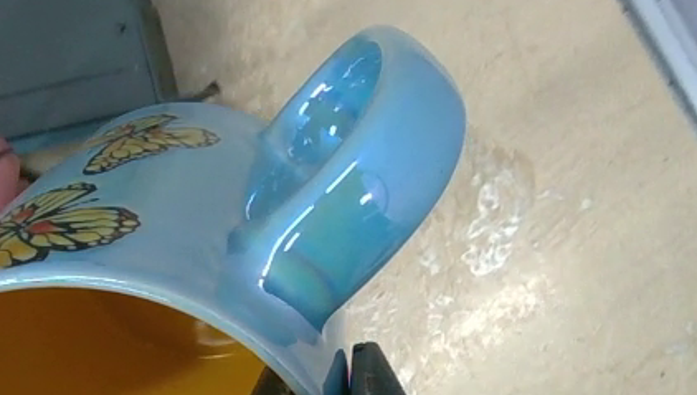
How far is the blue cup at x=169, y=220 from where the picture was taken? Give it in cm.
11.7 cm.
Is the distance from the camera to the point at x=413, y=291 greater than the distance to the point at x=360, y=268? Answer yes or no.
Yes.
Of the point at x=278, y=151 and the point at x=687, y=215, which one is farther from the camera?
The point at x=687, y=215.
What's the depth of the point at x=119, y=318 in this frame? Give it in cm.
17.2 cm.
